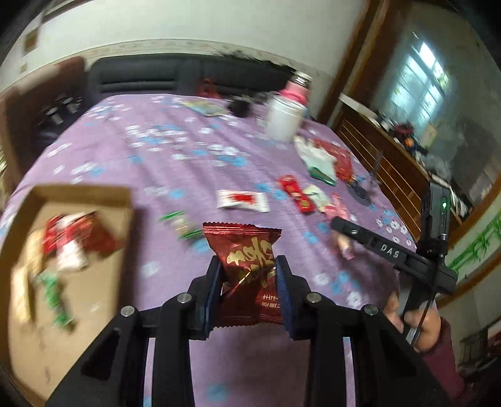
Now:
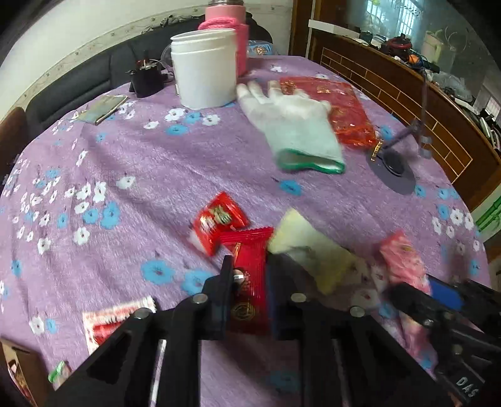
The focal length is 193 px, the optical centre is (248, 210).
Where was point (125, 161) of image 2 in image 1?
[241, 145]
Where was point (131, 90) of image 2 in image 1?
[228, 107]
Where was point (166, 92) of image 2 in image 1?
[252, 120]
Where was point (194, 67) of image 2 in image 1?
[282, 119]
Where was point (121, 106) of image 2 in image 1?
[223, 115]
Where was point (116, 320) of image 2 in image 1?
[244, 194]
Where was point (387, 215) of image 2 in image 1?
[351, 206]
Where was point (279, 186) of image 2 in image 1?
[309, 179]
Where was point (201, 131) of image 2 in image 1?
[278, 149]
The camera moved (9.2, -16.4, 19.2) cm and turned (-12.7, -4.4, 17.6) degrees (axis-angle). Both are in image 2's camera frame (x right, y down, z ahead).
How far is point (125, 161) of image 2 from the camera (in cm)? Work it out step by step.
Same point in image 1: (241, 145)
Lens distortion: too large to triangulate
Depth by eye: about 17.3 cm
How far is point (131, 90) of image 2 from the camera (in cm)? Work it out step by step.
Same point in image 1: (228, 107)
Lens distortion: too large to triangulate
Depth by eye: about 27.1 cm
